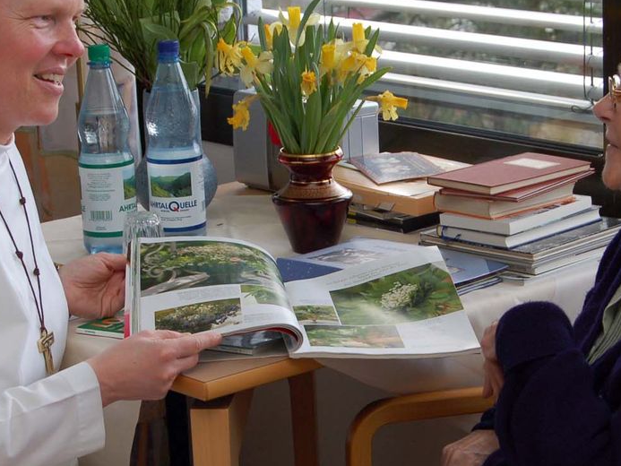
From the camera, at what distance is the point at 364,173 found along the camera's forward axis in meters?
2.24

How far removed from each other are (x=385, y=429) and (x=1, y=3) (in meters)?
1.33

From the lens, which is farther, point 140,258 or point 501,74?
point 501,74

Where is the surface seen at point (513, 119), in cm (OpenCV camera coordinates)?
(41, -23, 256)

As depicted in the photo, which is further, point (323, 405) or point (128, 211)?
point (323, 405)

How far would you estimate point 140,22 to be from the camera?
2.13 meters

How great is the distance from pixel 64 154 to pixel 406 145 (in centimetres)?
90

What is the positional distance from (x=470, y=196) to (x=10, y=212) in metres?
0.70

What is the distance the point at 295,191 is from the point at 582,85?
724 mm

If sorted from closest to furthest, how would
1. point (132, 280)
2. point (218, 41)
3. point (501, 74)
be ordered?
point (132, 280), point (218, 41), point (501, 74)

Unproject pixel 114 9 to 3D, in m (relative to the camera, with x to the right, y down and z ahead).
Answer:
(-0.33, -0.38, 2.15)

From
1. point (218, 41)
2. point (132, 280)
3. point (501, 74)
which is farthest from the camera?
point (501, 74)

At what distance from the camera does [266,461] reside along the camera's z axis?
2.92 meters

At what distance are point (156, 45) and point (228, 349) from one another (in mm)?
706

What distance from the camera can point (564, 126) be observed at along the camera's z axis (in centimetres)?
247

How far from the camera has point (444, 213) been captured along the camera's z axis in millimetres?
2019

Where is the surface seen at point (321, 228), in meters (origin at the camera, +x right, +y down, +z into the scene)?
(0.02, -0.01, 2.01)

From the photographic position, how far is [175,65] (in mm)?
2073

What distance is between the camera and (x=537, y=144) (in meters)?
2.46

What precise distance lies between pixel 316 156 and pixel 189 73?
1.03 ft

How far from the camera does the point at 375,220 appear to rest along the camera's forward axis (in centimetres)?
217

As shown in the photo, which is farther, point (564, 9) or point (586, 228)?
point (564, 9)

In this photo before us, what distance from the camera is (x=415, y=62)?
2720mm
